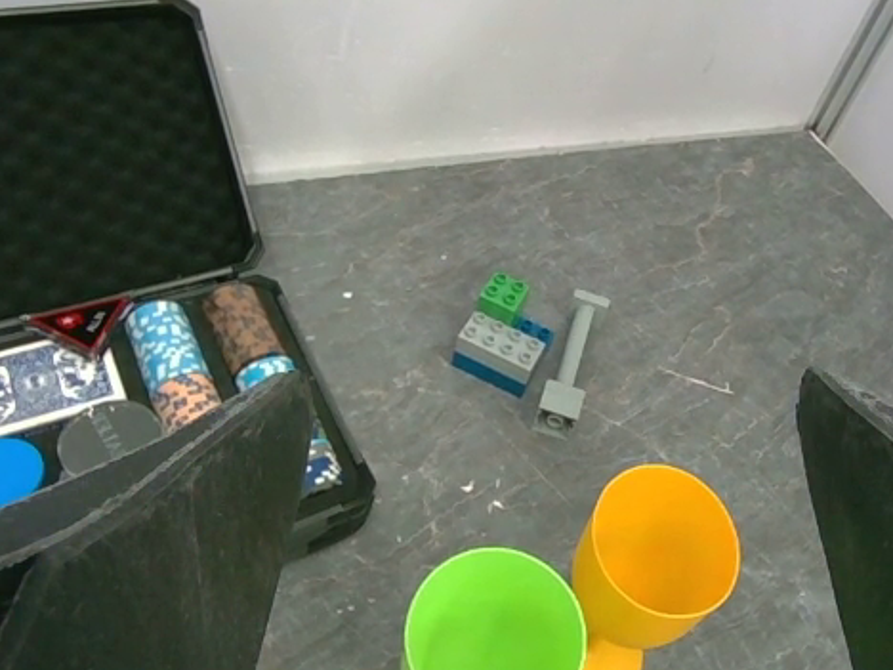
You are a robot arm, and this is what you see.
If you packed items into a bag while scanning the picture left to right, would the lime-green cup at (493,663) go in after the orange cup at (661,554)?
No

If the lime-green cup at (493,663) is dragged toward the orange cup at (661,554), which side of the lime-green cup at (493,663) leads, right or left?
Right

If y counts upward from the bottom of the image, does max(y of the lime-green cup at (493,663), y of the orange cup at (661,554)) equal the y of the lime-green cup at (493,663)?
No

